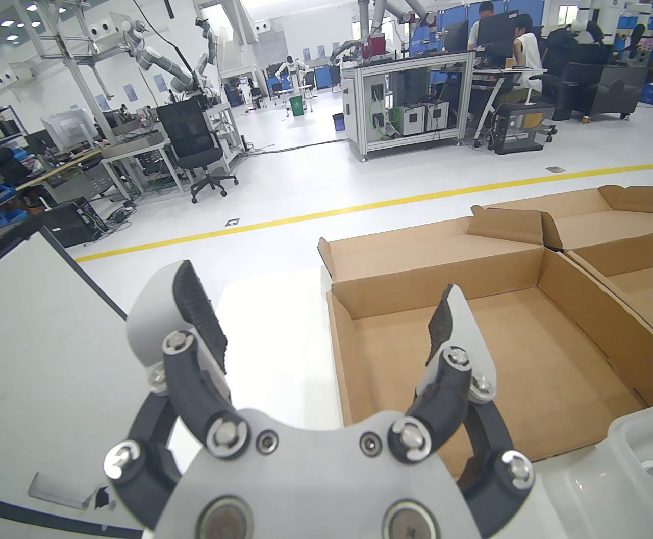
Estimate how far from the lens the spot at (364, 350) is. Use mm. 327mm from the camera.
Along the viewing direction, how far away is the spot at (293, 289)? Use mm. Estimated at 461mm.
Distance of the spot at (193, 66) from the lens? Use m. 3.625m, roughly.
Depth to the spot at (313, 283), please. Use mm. I'd say 466mm.
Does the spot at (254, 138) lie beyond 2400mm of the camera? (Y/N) Y
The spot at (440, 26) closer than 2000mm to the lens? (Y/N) N
